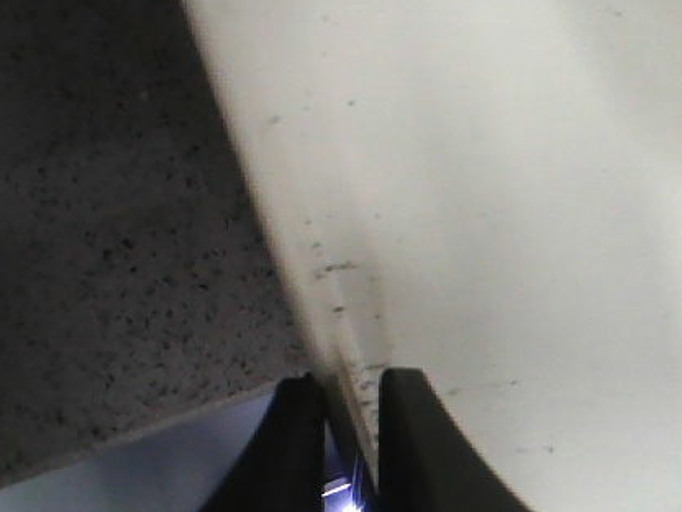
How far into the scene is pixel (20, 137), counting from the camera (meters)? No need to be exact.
About 0.21 m

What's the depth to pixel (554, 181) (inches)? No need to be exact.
About 6 in

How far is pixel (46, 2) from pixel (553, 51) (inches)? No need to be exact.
About 5 in

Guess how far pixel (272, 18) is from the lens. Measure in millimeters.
About 137 mm

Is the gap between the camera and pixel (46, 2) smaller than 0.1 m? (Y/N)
N

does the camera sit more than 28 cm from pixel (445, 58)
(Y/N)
N

